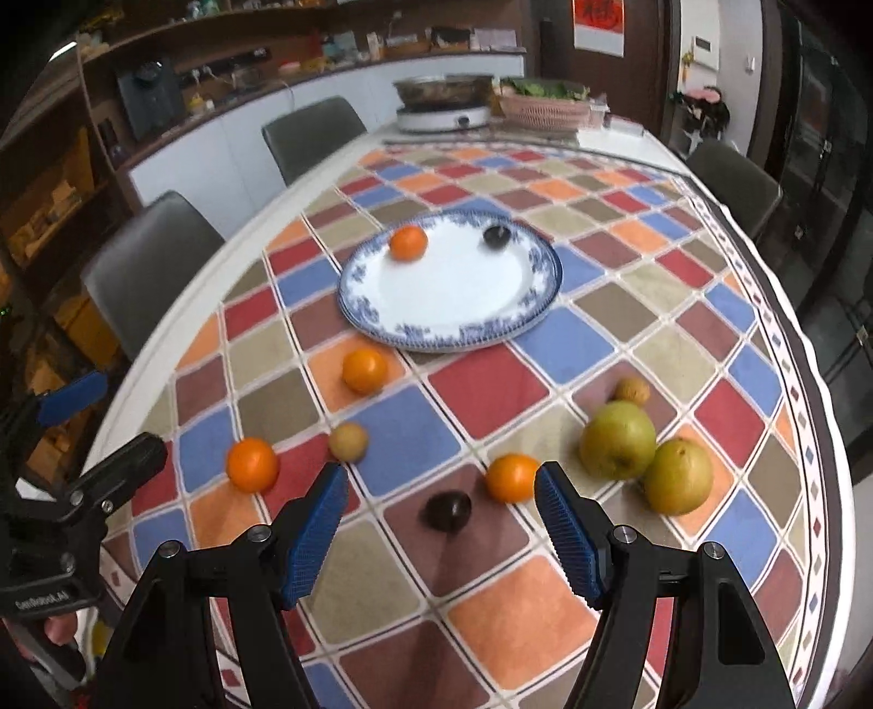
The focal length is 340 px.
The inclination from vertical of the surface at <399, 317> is 75 deg.
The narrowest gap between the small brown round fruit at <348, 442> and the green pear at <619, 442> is 13.4 cm.
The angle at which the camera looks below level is 51 deg.
